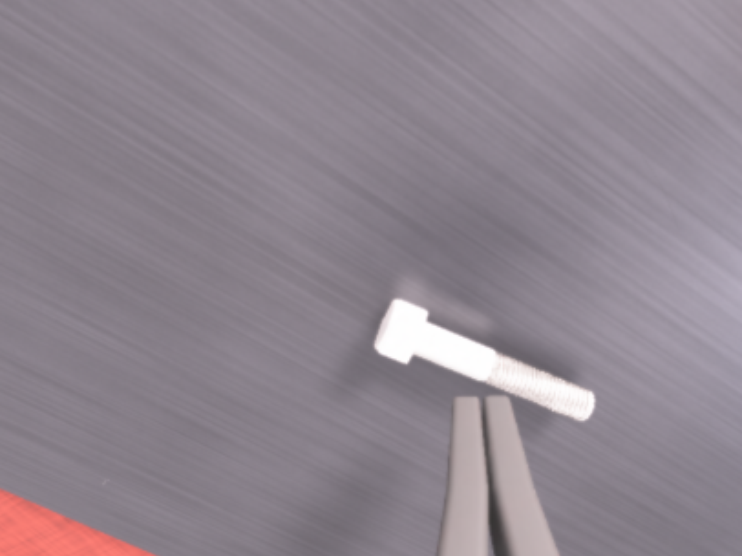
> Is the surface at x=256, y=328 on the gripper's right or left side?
Hmm, left.
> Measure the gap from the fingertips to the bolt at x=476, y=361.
approx 1.4 centimetres
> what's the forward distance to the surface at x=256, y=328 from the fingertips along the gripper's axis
Roughly 2.5 centimetres ahead of the tips.
